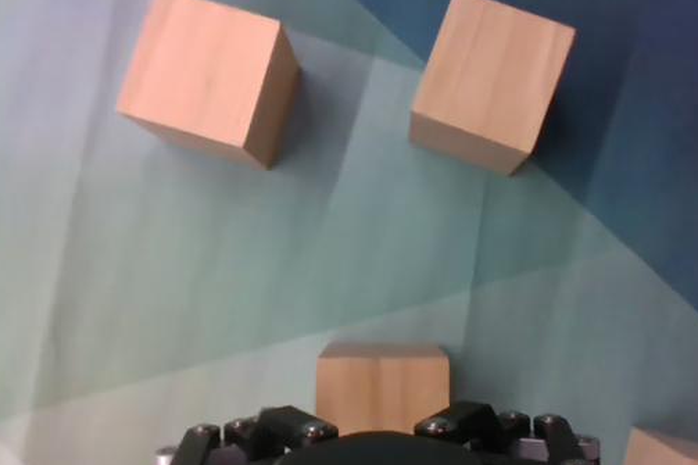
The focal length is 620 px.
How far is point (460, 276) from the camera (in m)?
0.330
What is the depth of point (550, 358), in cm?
32.7
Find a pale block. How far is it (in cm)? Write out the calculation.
Position in the image: (380, 381)
Edge pixels: (317, 388), (449, 390)
Span in pixels = sqrt((449 - 317)^2 + (390 - 388)^2) = 132 px
True span: about 5.6 cm
Depth = focal length * true span / span in pixels = 620 * 5.6 / 132 = 26.3 cm
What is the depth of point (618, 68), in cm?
33.9
